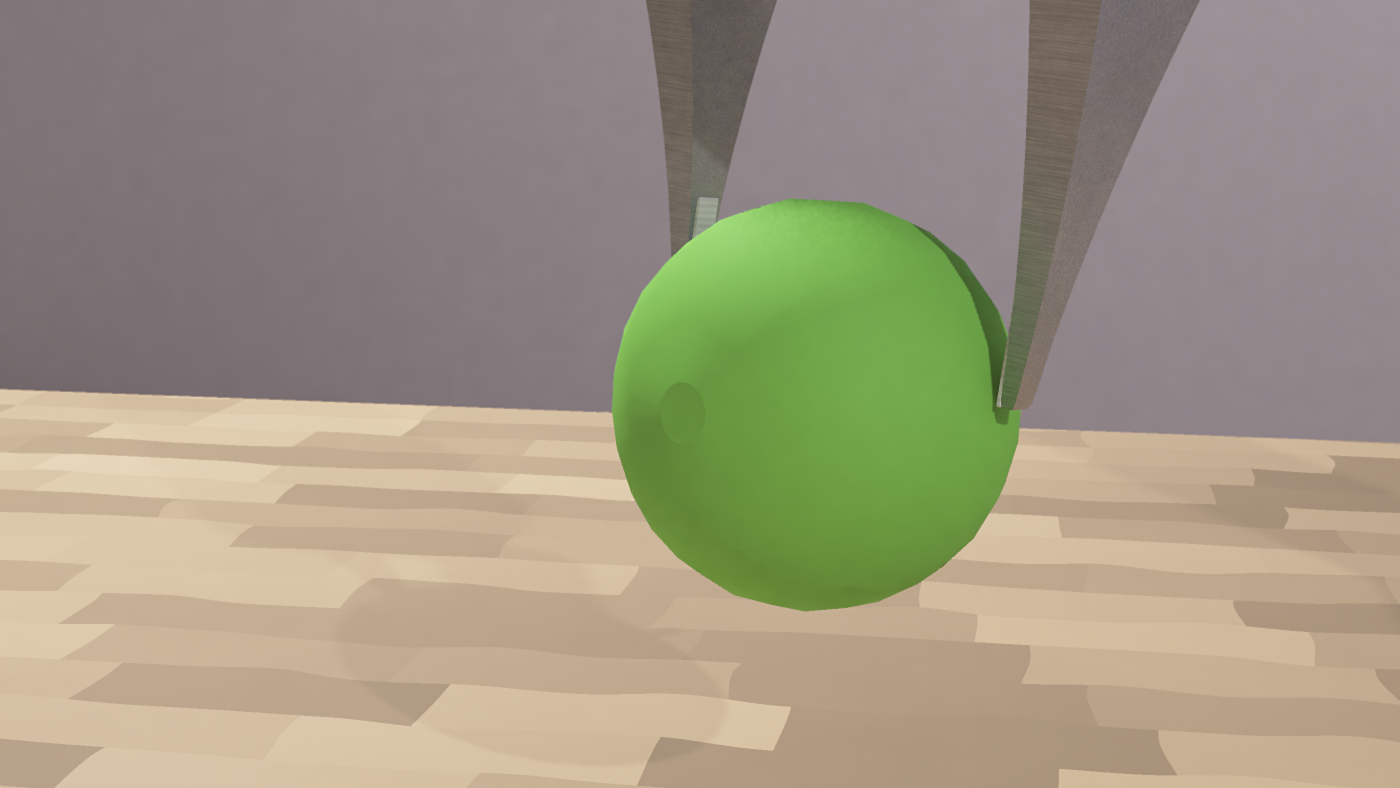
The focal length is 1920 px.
Of point [863, 518] and point [52, 2], the camera is farther from point [52, 2].
The estimated depth of point [975, 498] from the camera is 0.339 meters.
Between point [1236, 66] and point [629, 471], the one that comes first in depth is point [629, 471].
Taking depth into account, point [52, 2] and point [1016, 441] are 3.659 meters apart.
Point [1016, 441] sits 0.352 meters from the camera.
The photo places point [677, 224] at a depth of 0.385 meters.
